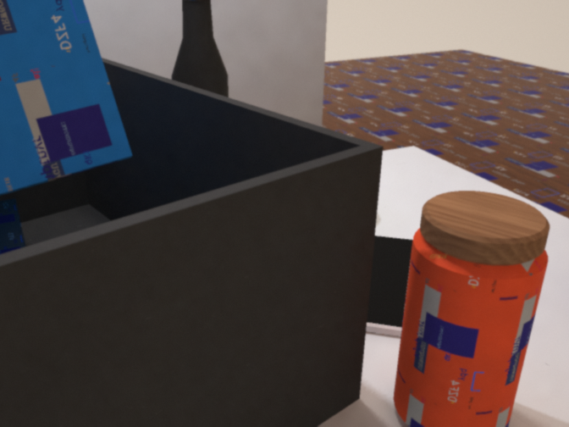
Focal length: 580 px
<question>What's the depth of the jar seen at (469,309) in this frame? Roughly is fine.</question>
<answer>Around 30 cm.</answer>
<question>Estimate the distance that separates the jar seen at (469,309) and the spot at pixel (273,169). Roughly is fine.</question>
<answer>Looks like 14 cm.</answer>
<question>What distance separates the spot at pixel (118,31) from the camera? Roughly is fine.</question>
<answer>The depth is 87 cm.</answer>
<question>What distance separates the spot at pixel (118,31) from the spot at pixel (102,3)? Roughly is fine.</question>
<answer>It's about 5 cm.</answer>
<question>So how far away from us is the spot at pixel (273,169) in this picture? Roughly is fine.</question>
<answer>About 37 cm.</answer>
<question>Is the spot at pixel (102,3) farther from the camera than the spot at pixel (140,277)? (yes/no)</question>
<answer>yes</answer>
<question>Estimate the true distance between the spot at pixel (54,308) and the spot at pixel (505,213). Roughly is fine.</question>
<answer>Somewhere around 23 cm.</answer>
